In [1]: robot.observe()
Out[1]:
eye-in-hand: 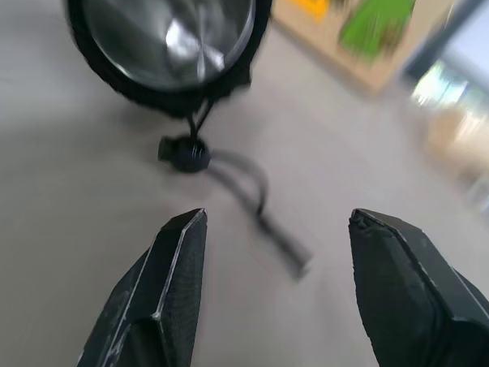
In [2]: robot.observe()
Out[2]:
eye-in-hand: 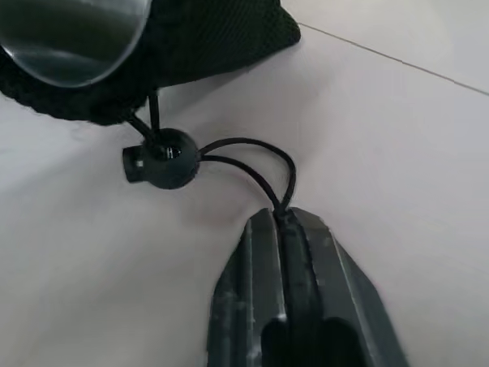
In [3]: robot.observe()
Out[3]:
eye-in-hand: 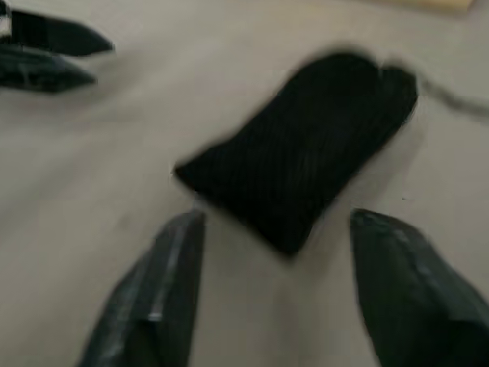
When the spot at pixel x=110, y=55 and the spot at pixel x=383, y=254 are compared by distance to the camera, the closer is the spot at pixel x=383, y=254.
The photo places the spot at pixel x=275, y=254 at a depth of 5.9 in.
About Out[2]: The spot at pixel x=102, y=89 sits 3.0 in from the camera.
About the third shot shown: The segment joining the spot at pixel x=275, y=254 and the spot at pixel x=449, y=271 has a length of 3.5 in.
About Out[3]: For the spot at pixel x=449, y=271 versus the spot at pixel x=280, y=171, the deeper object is the spot at pixel x=280, y=171.
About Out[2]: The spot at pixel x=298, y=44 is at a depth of 6.4 in.
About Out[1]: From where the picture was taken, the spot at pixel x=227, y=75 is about 5.0 in away.
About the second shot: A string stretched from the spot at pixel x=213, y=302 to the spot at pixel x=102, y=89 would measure 2.2 in.
